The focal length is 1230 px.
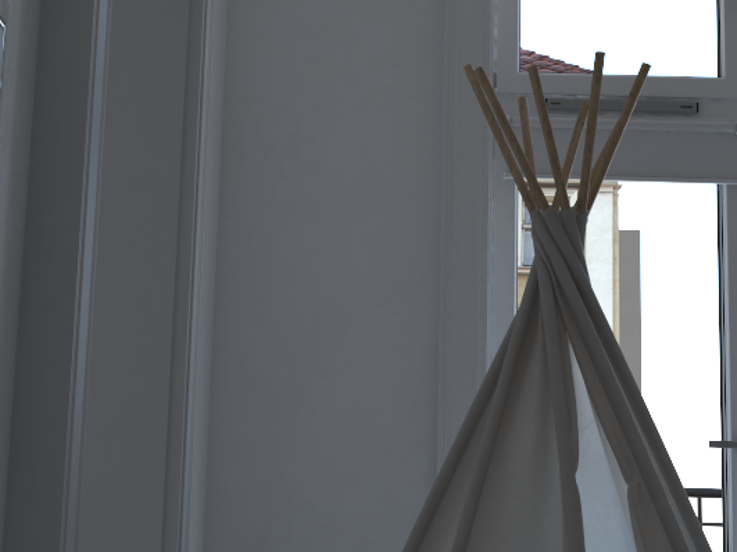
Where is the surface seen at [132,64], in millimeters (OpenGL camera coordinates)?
(-389, 348, -2022)

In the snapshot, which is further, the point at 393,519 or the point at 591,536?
the point at 393,519

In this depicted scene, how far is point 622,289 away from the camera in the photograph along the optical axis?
116 inches

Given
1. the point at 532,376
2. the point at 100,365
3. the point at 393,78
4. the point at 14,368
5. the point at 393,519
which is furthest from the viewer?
the point at 393,78

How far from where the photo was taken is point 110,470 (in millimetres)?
1902

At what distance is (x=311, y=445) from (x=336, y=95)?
0.81m

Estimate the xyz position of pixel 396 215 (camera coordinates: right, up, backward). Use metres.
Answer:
(0.06, 0.14, -2.83)

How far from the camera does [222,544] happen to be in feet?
8.81

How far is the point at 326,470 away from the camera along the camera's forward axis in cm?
272

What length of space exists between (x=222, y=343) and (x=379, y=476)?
18.1 inches

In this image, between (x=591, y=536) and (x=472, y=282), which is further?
(x=472, y=282)

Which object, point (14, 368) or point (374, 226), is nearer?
point (14, 368)

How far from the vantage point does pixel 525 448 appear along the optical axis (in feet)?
6.60

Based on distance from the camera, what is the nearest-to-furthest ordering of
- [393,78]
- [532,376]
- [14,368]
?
[14,368] < [532,376] < [393,78]

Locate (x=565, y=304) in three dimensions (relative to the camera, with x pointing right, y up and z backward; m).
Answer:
(0.33, -0.05, -2.09)

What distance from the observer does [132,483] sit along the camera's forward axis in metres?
1.90

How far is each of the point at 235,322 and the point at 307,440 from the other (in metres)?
0.31

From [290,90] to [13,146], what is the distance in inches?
72.5

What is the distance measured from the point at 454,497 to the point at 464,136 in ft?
3.34

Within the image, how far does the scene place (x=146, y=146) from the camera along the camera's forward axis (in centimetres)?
200

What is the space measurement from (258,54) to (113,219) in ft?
3.35

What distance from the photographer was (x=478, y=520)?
6.40ft

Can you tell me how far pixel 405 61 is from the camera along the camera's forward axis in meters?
2.89
